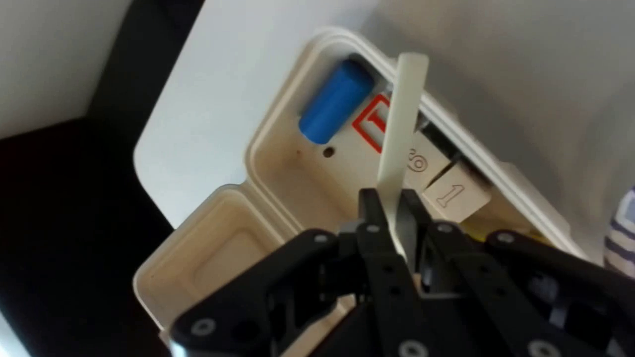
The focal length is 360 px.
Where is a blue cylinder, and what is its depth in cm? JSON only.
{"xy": [347, 88], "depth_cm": 25.2}
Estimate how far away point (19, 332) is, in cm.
76.1
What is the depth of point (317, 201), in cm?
32.0
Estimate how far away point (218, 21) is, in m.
0.330
